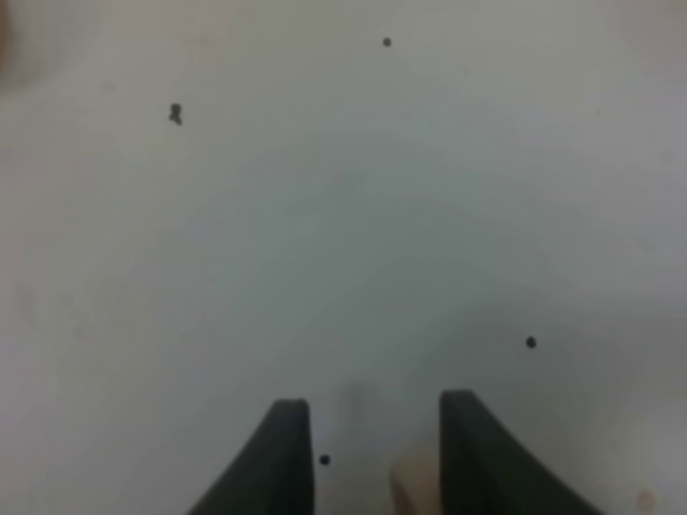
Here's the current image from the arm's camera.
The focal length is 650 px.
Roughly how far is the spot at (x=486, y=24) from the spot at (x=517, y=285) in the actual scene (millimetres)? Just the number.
87
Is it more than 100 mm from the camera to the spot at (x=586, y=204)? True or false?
True.
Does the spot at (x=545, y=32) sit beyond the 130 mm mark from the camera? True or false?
True.
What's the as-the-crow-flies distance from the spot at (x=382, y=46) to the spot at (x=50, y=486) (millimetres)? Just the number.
155
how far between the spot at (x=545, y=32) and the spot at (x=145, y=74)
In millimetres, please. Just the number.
128
